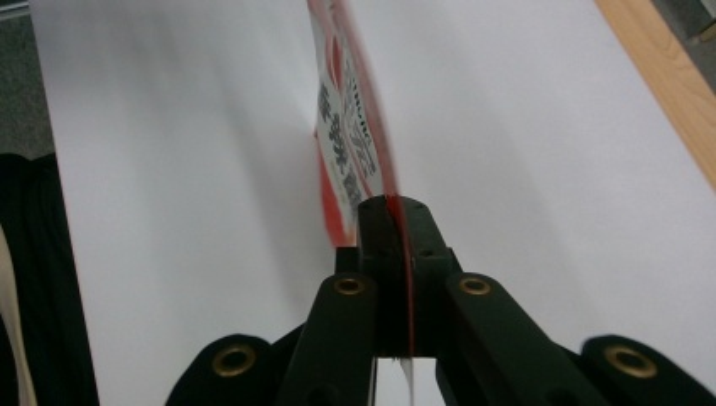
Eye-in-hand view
Operator: Distance between the spot at pixel (x=460, y=41) and the spot at pixel (x=676, y=158) please
[metres] No need to be exact. Answer in a sentence.
Robot: A straight line from the spot at pixel (x=460, y=41) to the spot at pixel (x=676, y=158) would be 0.21 meters long.
Operator: Distance between the spot at pixel (x=152, y=337) and the spot at pixel (x=563, y=82) please
[metres] No need to be exact. Answer in a sentence.
Robot: A straight line from the spot at pixel (x=152, y=337) to the spot at pixel (x=563, y=82) would be 0.39 meters long.
Operator: Distance between the spot at pixel (x=299, y=126) and the spot at pixel (x=347, y=366) please
[metres] No need to be exact. Answer in a sentence.
Robot: A straight line from the spot at pixel (x=299, y=126) to the spot at pixel (x=347, y=366) would be 0.27 meters long.
Operator: From the camera's point of view, which is nearer: the spot at pixel (x=563, y=82) or the spot at pixel (x=347, y=366)? Answer in a sentence.
Robot: Checking the spot at pixel (x=563, y=82) against the spot at pixel (x=347, y=366), the one with less depth is the spot at pixel (x=347, y=366).
Operator: Depth to the spot at pixel (x=676, y=158), please. [metres] No need to be exact. Answer in a sentence.
Robot: In this image, the depth of the spot at pixel (x=676, y=158) is roughly 0.32 meters.
Operator: Under 0.13 meters from the camera, the spot at pixel (x=152, y=337)?
Robot: no
Operator: What's the distance to the spot at pixel (x=460, y=41) from the camera position in metres? No need to be exact. Answer in a sentence.
Robot: The spot at pixel (x=460, y=41) lies at roughly 0.33 meters from the camera.
